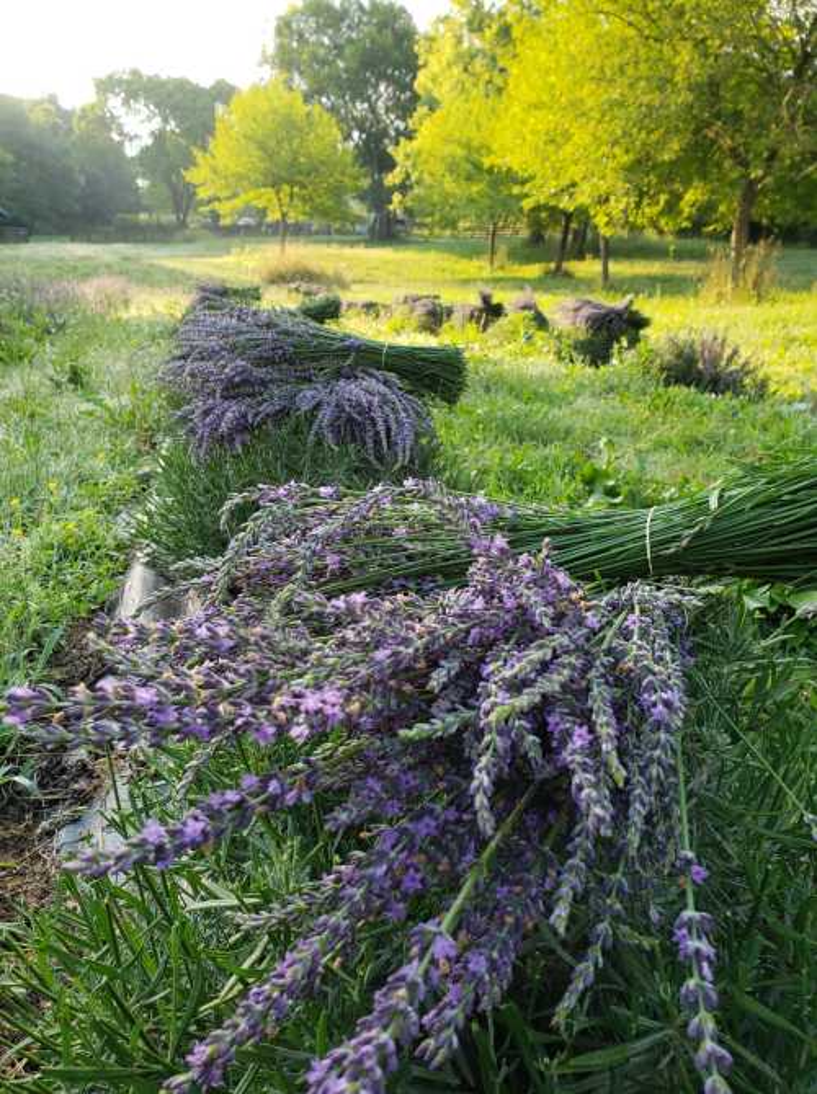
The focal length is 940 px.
Could you estimate how far the spot at <816, 542> is from the camera? A rough figure will do. Don't use digits.
Six feet
So how far away from us is the spot at <448, 560> in this picture? A rough figure will do. Don't use digits.
Six feet
Looking at this photo, what's the depth of the spot at <363, 459>? A rough figure will do. Don't use digits.
Eight feet
Is it the spot at <445, 763> or the clump of grass at <708, 364> that's closer to the camera?
The spot at <445, 763>
Measure the straight-line distance from the clump of grass at <708, 364> to the spot at <363, 459>. A rough figure will do. Don't use digits.
Ten feet
